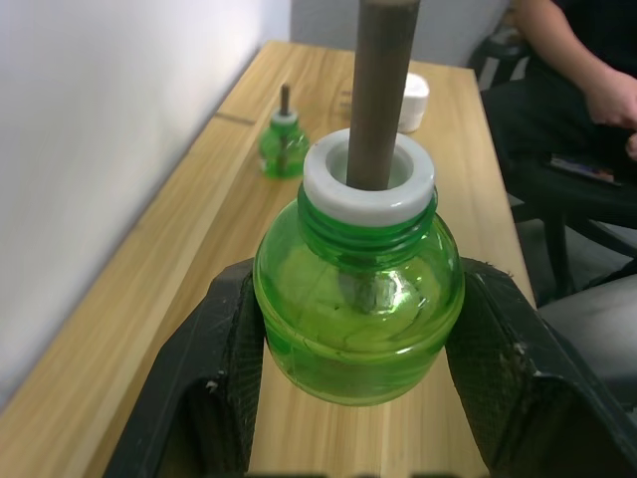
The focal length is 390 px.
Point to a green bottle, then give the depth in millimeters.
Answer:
(358, 299), 68 millimeters

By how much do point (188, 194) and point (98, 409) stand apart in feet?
0.535

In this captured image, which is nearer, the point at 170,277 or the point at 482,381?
the point at 482,381

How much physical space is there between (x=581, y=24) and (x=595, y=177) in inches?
12.10

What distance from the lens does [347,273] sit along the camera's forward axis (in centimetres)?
6.8

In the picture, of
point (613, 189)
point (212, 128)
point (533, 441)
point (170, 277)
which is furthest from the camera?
point (613, 189)

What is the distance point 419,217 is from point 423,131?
34.5cm

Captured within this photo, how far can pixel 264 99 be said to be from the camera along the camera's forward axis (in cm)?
41.4

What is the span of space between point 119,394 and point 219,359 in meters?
0.180

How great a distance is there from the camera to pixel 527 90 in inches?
32.53

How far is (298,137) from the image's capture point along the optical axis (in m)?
0.305

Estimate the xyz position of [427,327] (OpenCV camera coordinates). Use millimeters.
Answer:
(20, 17, 71)

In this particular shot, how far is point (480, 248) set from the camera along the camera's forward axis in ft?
0.933

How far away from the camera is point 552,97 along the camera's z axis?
812mm

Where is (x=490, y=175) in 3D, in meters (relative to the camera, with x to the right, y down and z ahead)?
(0.153, -0.051, 0.343)

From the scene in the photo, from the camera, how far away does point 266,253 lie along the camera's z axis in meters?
0.077

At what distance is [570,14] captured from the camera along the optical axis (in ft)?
2.577

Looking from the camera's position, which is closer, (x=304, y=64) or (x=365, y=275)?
(x=365, y=275)
